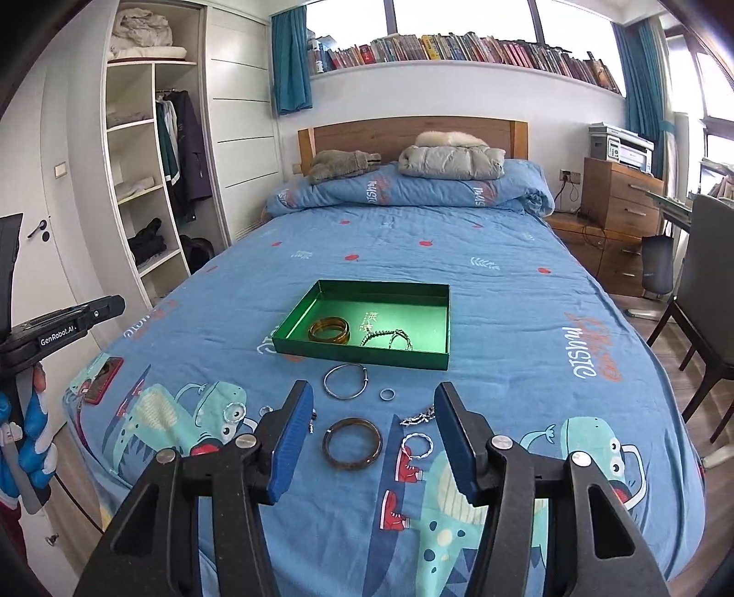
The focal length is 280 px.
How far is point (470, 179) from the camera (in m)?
1.25
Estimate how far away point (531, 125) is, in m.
1.33
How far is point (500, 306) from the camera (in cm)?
56.5
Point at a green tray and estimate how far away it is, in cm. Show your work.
Position in the image: (294, 317)
Edges: (284, 319), (450, 327)
Size in the image = √((450 - 284)² + (327 - 319)²) = 166 px
Real size ≈ 31.4 cm
Distance = focal length · real size / size in the image = 280 · 31.4 / 166 = 53.0 cm
